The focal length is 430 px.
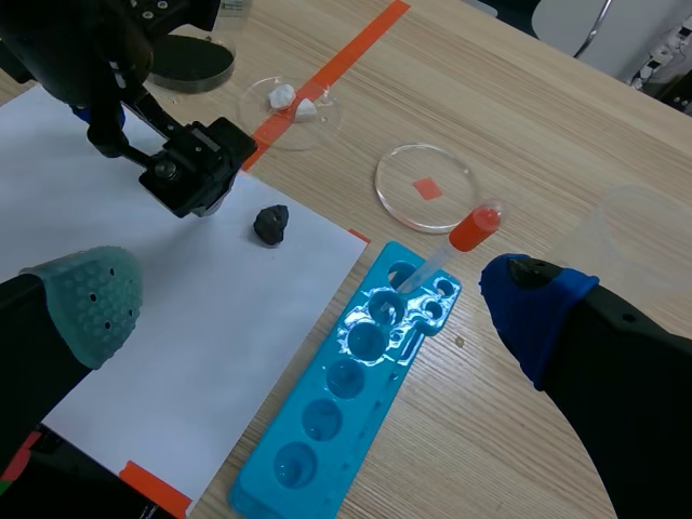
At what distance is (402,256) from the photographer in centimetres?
24.2

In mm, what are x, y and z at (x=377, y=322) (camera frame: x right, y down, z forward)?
(13, 34, 223)

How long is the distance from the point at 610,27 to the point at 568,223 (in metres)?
1.595

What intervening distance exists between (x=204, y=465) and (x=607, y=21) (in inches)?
74.75

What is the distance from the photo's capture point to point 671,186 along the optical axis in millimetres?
433

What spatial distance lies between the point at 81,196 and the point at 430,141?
0.959ft

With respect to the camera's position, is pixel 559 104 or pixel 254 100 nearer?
pixel 254 100

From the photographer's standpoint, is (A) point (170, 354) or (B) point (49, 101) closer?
(A) point (170, 354)

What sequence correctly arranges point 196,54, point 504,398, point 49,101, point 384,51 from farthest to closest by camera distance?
point 384,51 → point 196,54 → point 49,101 → point 504,398

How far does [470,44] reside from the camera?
48.3 centimetres

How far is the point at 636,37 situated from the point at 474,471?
6.072 ft

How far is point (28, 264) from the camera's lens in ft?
0.895

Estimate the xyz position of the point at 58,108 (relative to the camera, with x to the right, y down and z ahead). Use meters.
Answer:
(-0.235, -0.119, 0.334)

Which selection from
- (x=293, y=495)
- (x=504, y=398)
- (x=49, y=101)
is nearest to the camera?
(x=293, y=495)

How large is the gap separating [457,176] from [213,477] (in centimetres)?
29.9

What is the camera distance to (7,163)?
30.3 cm

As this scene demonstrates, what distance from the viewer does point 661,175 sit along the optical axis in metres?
0.437

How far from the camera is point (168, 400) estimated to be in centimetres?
25.1

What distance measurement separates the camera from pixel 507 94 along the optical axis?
452mm

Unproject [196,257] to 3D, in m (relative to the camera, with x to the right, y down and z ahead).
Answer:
(-0.110, 0.000, 0.297)

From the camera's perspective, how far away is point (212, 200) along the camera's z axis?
10.40 inches

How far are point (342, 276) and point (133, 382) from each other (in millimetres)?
151

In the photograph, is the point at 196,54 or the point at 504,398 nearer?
the point at 504,398
